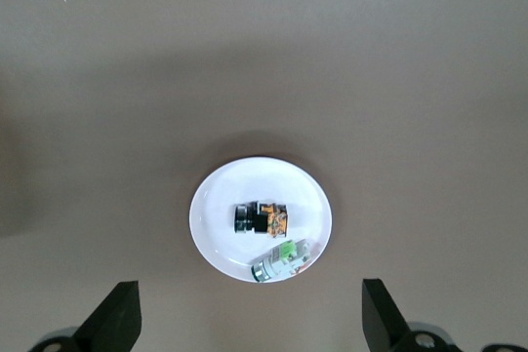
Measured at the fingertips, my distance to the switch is 33.5 cm.
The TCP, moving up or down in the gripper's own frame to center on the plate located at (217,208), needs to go 5.5 cm down.
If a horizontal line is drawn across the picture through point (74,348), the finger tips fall above it.
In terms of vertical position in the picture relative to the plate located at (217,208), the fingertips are further down.
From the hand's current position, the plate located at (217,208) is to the left.
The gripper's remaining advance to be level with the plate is 33.0 cm.
